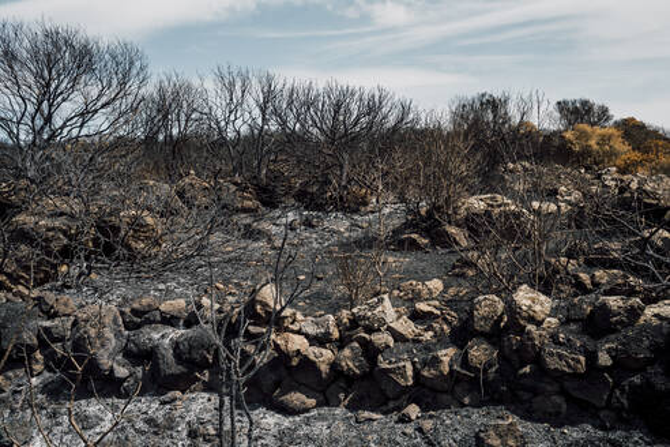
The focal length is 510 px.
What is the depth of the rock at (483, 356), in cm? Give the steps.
Edge pixels: (480, 337), (480, 370)
Actual size ≈ 25.3 cm
Apparent size = 370 - 337 = 33 px
Depth = focal length * actual size / apparent size = 510 * 25.3 / 33 = 391.0 cm
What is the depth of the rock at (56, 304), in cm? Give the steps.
Edge pixels: (35, 301), (77, 308)
Actual size ≈ 42.2 cm
Apparent size = sqrt((77 - 35)^2 + (308 - 301)^2) = 43 px
Depth = focal length * actual size / apparent size = 510 * 42.2 / 43 = 500.5 cm
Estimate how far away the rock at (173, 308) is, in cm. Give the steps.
Edge pixels: (158, 308), (188, 308)
Actual size ≈ 29.0 cm
Apparent size = 188 - 158 = 30 px
Depth = focal length * actual size / apparent size = 510 * 29.0 / 30 = 493.0 cm
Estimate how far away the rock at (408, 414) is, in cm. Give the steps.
Edge pixels: (399, 420), (419, 407)
Actual size ≈ 18.0 cm
Apparent size = sqrt((419 - 399)^2 + (420 - 407)^2) = 24 px
Depth = focal length * actual size / apparent size = 510 * 18.0 / 24 = 382.5 cm
